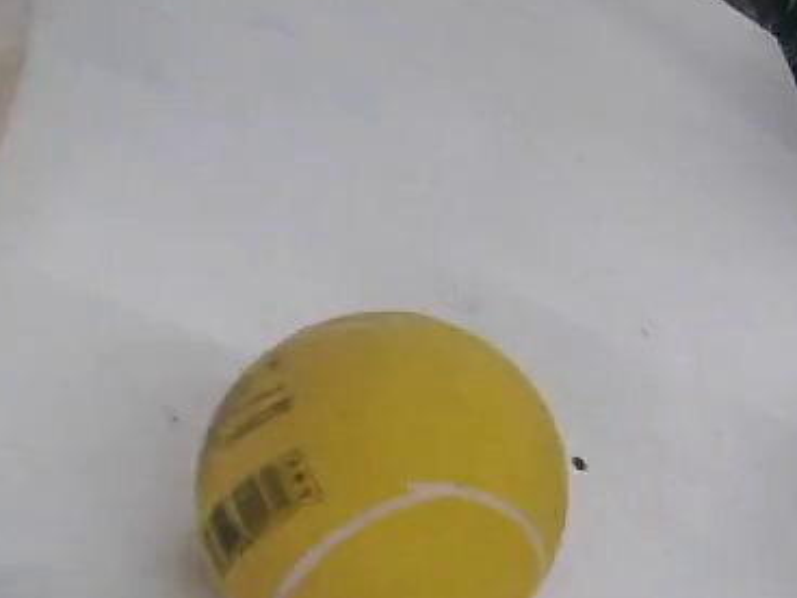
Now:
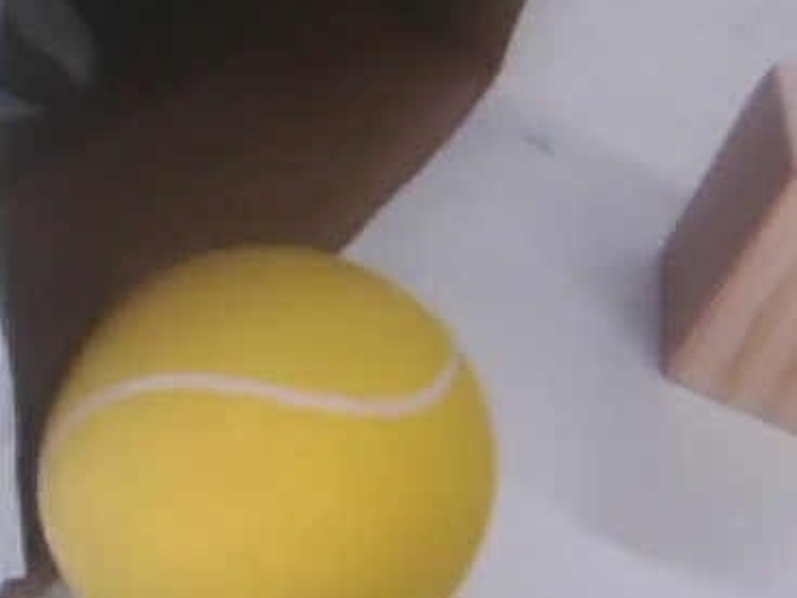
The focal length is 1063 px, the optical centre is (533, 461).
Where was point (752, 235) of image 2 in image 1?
out of view
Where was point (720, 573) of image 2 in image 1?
out of view
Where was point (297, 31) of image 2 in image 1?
out of view
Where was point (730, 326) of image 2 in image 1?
out of view
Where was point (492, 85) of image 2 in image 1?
out of view
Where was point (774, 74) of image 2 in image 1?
out of view
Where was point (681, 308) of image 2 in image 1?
out of view
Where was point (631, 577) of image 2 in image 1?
out of view
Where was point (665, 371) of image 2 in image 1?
out of view
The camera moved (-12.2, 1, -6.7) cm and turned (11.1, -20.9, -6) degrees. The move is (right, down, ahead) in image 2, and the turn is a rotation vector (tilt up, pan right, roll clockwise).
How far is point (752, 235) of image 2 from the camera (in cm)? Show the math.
In image 1: out of view, so can't triangulate
Depth by eye ~ 22.5 cm
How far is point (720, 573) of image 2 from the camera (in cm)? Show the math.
In image 1: out of view, so can't triangulate
Depth by eye ~ 21.0 cm
